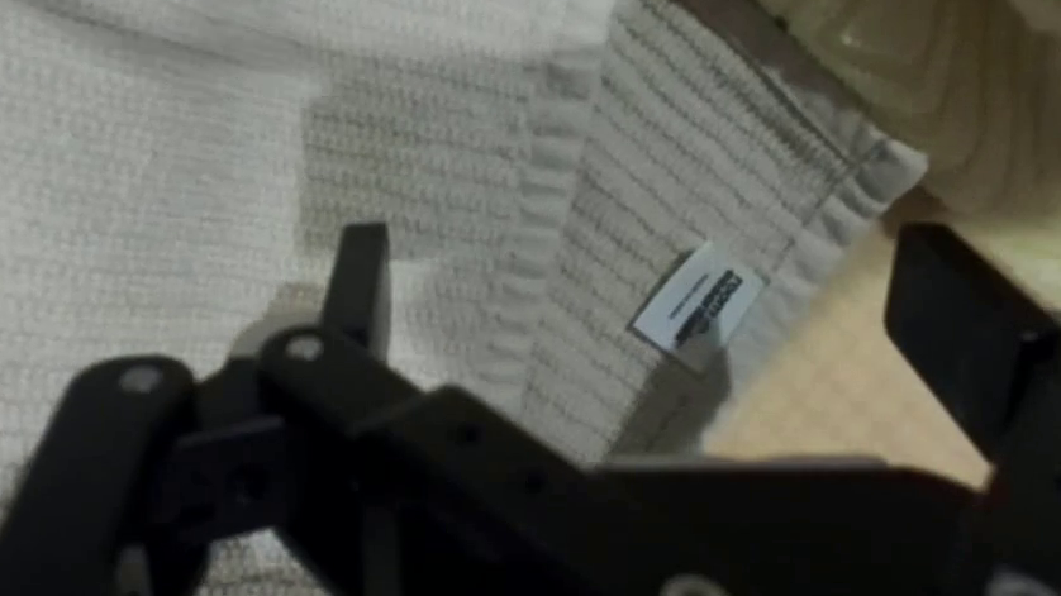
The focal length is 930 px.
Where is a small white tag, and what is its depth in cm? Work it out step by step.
Pixel: (688, 322)
Edge pixels: (666, 352), (729, 261)
Apparent size = √((729 − 666)² + (352 − 261)²) = 111 px
True size ≈ 2.4 cm
Depth = focal length × true size ÷ apparent size = 930 × 2.4 ÷ 111 = 20.1 cm
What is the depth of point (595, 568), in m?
0.07
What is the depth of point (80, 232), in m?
0.16
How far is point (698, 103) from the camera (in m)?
0.20
